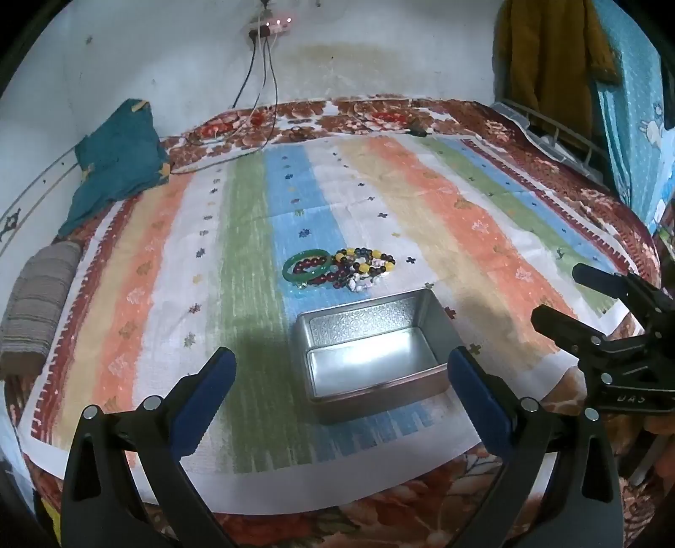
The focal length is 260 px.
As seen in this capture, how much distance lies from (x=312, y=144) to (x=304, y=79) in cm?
41.9

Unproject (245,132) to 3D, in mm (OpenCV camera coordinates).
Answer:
(-356, -537, 803)

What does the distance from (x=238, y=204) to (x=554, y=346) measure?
2.026 feet

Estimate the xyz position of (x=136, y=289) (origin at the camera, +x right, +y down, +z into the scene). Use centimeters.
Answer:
(-35.5, 2.0, 34.5)

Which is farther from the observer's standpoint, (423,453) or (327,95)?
(327,95)

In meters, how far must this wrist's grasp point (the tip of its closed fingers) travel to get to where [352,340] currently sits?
0.164

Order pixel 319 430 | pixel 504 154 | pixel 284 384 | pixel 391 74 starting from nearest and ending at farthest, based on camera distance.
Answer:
pixel 319 430 → pixel 284 384 → pixel 504 154 → pixel 391 74

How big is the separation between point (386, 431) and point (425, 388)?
5.6 centimetres

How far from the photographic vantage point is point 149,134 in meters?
0.698

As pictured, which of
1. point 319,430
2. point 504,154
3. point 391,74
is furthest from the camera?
point 391,74

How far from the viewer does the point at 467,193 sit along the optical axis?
0.537m

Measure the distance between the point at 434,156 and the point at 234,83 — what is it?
0.830m

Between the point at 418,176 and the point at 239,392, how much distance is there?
1.892 feet

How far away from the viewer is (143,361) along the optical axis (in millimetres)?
256

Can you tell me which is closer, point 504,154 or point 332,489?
point 332,489

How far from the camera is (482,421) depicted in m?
0.071

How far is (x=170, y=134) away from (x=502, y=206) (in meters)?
1.244

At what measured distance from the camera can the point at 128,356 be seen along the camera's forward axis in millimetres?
258

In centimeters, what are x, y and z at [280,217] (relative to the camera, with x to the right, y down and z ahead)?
(-11.5, -11.3, 46.5)

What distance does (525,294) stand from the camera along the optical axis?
33.1cm

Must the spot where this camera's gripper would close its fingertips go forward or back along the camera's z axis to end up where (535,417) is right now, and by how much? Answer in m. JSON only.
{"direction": "back", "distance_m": 0.076}

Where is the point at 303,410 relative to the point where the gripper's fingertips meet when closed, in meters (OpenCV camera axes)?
(-0.039, 0.098, 0.103)

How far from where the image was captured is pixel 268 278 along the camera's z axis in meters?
0.364

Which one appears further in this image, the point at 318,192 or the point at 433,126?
the point at 433,126

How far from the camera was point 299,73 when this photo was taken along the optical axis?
805 millimetres

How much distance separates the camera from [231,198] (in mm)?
520

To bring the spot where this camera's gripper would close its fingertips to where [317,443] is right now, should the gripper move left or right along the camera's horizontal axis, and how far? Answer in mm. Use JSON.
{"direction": "left", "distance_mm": 23}
